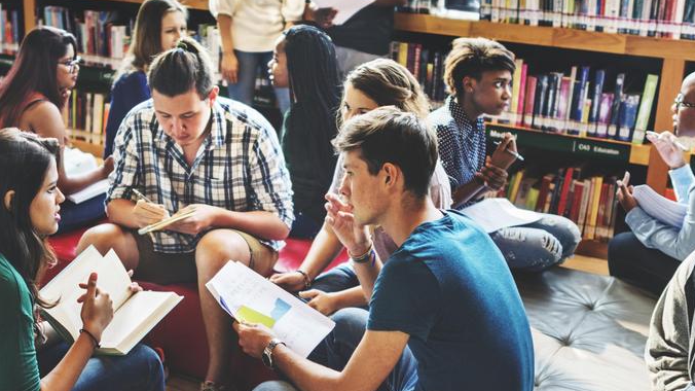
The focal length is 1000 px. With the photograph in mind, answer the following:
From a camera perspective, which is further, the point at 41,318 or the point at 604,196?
the point at 604,196

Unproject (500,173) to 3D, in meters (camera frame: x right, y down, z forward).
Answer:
(0.50, -0.07, 3.36)

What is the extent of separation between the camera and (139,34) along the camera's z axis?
162 inches

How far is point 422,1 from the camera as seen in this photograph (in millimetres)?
4939

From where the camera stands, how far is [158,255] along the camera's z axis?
10.9ft

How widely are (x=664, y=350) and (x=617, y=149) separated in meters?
2.22

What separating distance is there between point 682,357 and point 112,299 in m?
1.41

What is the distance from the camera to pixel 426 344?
2090 mm

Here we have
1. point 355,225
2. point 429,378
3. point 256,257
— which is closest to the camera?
point 429,378

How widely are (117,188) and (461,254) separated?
1630mm

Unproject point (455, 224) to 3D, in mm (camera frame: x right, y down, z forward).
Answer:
(228, 63, 2165)

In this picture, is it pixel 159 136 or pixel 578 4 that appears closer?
pixel 159 136

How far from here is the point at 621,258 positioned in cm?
360

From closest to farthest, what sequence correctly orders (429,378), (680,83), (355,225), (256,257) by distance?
(429,378) < (355,225) < (256,257) < (680,83)

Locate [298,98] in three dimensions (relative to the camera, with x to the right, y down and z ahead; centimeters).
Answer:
(-18, -35, 361)

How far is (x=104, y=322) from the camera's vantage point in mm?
2161

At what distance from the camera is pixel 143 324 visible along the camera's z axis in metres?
2.38

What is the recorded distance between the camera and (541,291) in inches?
133

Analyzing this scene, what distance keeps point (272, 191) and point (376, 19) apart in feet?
5.94

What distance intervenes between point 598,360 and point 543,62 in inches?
98.7

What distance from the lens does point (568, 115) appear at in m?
4.76

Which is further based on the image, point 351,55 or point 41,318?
point 351,55

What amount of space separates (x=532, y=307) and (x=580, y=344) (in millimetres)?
278
